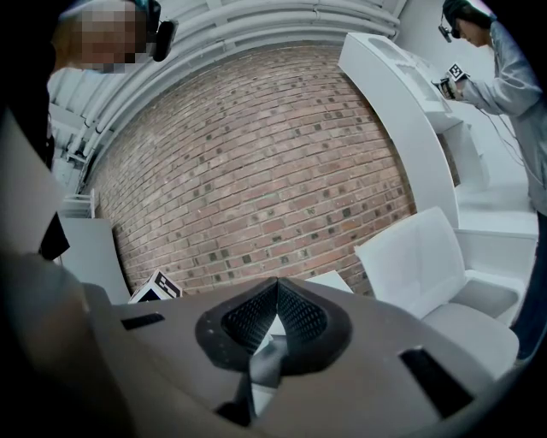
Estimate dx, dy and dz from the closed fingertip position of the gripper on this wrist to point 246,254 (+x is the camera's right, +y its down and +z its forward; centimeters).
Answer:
(-13.5, 13.0, 50.9)

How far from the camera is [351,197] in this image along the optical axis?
0.576m

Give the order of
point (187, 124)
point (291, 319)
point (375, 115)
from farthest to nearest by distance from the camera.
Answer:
point (187, 124)
point (375, 115)
point (291, 319)

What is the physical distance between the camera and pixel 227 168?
62.0 centimetres

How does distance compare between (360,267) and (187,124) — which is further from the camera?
(187,124)

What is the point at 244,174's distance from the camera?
61.3cm

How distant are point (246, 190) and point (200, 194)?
263 millimetres

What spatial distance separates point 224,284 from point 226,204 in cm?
42.6

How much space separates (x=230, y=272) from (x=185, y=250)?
0.969 feet

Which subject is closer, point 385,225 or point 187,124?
point 385,225

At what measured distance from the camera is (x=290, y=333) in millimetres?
76

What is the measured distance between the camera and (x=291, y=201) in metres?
0.598

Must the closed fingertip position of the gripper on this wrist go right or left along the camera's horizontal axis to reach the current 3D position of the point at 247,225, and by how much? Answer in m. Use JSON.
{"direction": "left", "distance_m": 0.128}

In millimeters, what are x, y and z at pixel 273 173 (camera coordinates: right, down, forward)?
(-7, -214, 603)

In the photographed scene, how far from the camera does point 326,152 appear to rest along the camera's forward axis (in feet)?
1.914

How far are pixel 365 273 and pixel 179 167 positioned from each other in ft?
3.991

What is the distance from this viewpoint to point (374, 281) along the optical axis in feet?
0.988

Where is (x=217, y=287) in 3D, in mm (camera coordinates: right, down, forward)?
(-320, 389, 628)

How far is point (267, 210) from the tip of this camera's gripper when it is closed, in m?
0.508

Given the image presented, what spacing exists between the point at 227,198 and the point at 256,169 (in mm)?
202

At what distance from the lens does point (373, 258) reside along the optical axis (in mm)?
332

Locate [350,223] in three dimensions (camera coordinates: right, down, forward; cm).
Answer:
(36.8, 3.0, 57.7)

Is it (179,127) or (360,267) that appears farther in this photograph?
(179,127)

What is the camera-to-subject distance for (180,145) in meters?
0.643

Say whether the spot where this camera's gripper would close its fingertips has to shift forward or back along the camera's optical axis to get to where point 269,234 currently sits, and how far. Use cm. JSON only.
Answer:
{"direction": "forward", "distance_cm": 50.0}

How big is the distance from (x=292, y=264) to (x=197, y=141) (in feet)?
2.858

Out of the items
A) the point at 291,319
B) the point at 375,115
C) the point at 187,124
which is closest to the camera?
the point at 291,319
